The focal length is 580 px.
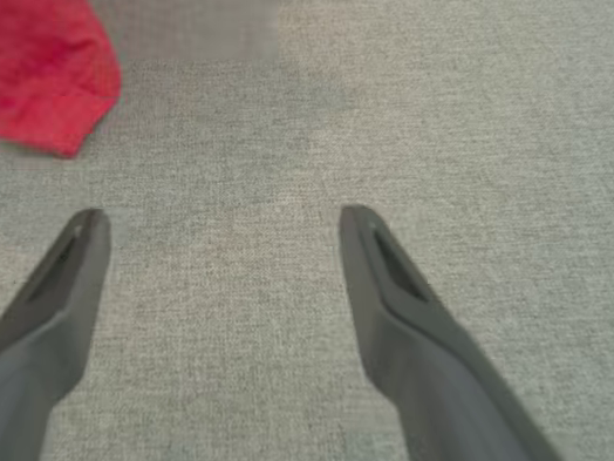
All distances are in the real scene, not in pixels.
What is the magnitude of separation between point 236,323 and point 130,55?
5.16 inches

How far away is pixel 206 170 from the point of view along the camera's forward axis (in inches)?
8.00

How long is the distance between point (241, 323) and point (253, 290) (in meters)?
0.011

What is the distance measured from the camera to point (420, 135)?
22.0cm

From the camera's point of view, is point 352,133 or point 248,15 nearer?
point 352,133

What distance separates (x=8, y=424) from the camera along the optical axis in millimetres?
66

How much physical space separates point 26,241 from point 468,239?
0.472 feet

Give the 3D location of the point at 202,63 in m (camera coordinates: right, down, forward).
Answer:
(-0.043, -0.070, 0.236)

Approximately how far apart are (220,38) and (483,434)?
0.697 feet

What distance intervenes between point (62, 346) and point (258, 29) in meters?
0.203

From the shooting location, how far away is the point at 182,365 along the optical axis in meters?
0.167

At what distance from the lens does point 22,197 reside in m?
0.190

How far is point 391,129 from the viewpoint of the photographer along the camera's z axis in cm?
22.1

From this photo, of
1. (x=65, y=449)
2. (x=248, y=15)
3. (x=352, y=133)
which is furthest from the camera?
(x=248, y=15)

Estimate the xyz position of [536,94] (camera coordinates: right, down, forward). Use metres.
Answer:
(0.087, -0.053, 0.238)

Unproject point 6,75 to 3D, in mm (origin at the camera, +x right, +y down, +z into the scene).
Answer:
(-109, -56, 194)

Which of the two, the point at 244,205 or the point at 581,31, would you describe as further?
the point at 581,31

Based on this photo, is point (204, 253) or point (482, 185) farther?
point (482, 185)

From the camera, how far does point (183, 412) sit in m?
0.161

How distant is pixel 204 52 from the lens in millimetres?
241

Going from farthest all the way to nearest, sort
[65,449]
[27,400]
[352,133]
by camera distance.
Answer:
[352,133], [65,449], [27,400]

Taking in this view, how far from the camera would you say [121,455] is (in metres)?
0.155
